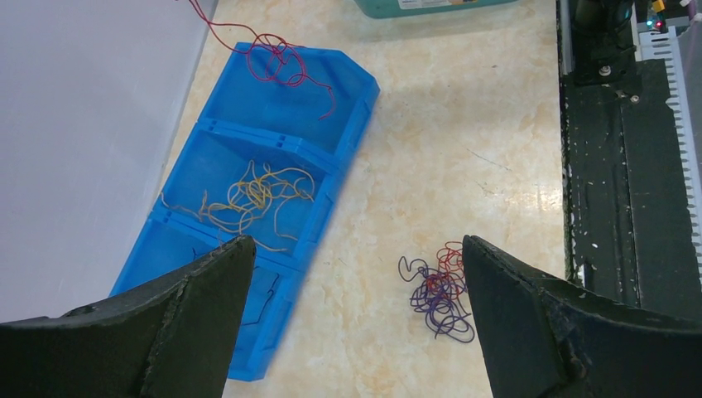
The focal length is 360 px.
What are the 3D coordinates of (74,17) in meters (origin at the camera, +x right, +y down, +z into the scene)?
(-0.473, -0.304, 0.593)

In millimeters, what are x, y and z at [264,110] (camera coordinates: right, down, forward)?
(-172, -164, 665)

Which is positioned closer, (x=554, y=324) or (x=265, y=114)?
(x=554, y=324)

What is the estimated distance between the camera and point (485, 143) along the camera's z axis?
50.5 centimetres

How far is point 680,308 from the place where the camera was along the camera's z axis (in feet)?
1.212

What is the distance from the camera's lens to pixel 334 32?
2.222 ft

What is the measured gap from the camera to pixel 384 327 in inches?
18.63

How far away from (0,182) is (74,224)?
0.390 ft

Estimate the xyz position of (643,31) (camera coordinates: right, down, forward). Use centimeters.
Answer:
(38.5, -22.5, 47.5)

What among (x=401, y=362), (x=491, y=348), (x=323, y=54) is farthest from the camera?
(x=323, y=54)

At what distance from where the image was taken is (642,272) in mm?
390

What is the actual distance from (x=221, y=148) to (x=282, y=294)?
0.897ft

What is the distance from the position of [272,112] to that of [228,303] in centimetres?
58.8

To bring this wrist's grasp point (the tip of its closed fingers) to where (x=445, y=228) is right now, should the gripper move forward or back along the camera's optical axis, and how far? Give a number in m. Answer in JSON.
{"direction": "forward", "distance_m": 0.338}

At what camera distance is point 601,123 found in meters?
0.457

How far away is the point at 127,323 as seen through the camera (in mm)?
69

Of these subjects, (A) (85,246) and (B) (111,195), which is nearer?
(A) (85,246)

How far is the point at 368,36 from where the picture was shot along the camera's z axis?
64.4 centimetres

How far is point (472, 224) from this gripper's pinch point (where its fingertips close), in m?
0.363

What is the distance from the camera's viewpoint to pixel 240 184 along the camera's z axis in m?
0.627

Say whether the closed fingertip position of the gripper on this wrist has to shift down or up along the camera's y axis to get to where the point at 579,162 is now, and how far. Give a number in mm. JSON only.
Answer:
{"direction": "up", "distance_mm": 65}

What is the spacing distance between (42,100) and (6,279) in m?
0.274

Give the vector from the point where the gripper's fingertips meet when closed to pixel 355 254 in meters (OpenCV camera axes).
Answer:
(-0.002, 0.061, 0.371)

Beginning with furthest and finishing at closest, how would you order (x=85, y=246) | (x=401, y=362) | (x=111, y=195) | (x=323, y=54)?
(x=111, y=195), (x=85, y=246), (x=323, y=54), (x=401, y=362)

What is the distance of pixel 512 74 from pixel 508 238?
24.7cm

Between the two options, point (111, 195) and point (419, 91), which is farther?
point (111, 195)

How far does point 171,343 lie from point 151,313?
0.012 metres
